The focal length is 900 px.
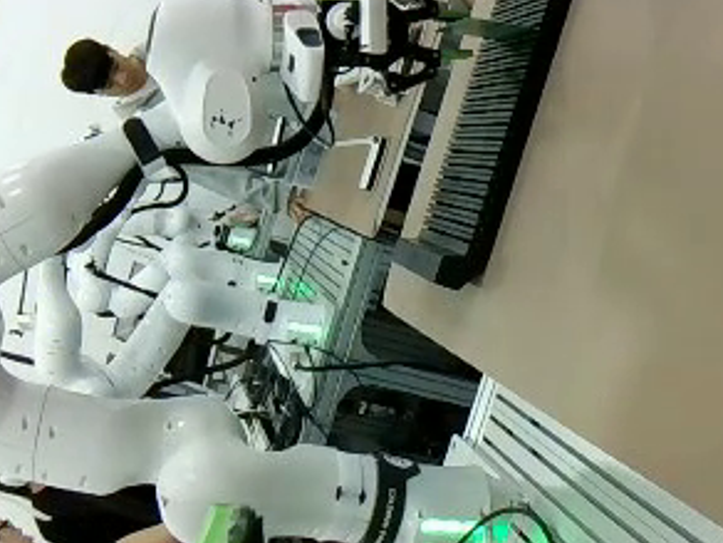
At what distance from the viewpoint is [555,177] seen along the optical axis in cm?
79.6

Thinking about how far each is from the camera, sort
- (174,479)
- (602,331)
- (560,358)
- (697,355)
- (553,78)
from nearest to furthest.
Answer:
1. (697,355)
2. (602,331)
3. (560,358)
4. (553,78)
5. (174,479)

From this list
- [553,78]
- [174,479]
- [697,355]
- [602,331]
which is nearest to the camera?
[697,355]

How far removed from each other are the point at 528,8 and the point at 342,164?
1.58m

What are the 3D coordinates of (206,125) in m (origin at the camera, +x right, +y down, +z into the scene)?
(-0.159, -0.147, 0.890)

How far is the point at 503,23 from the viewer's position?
3.048ft

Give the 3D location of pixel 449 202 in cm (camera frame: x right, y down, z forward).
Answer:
(9.7, -7.7, 98.3)

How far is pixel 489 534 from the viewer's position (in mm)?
1009

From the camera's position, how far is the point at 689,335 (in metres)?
0.54

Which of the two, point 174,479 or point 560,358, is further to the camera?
point 174,479

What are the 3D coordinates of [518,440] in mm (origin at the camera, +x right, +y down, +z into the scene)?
(186, 203, 1044)

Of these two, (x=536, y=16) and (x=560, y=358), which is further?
(x=536, y=16)

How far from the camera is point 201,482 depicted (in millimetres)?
939

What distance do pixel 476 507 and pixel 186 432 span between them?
0.35 m

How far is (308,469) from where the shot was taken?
3.295 feet

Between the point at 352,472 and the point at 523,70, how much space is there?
49.5 cm

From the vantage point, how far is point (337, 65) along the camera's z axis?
908 mm

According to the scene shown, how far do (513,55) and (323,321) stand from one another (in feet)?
4.37

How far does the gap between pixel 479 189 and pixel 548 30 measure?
0.18 meters

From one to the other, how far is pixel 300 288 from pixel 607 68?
1.88 meters

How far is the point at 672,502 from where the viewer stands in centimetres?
74.2

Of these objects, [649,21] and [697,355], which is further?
[649,21]

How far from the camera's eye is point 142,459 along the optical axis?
0.96 meters
